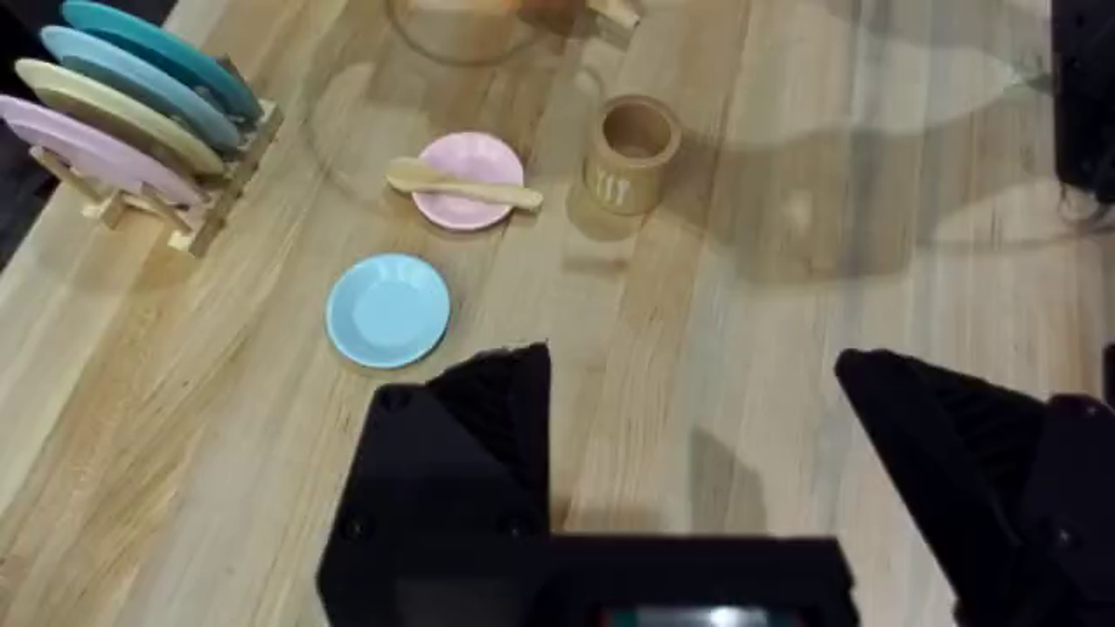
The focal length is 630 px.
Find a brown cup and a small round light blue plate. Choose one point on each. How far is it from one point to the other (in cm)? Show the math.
Brown cup: at (636, 131), depth ~ 42.9 cm
Small round light blue plate: at (389, 298), depth ~ 41.9 cm
Difference in the image plane ~ 20.0 cm
Depth difference = 42.9 - 41.9 = 1.0 cm
Total distance = sqrt(difference in the image plane**2 + depth difference**2) = sqrt(20.0**2 + 1.0**2) = 20.0 cm
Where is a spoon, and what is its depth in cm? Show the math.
Location: (412, 175)
Edge pixels: (388, 172), (543, 195)
Size in the image = sqrt((543 - 388)**2 + (195 - 172)**2) = 157 px
True size ~ 10.9 cm
Distance from the camera = focal length * true size / size in the image = 630 * 10.9 / 157 = 43.7 cm
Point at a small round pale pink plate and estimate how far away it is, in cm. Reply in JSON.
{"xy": [471, 155], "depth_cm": 45.7}
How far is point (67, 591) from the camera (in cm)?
35.5
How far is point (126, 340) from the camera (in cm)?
41.0
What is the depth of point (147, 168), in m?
0.360
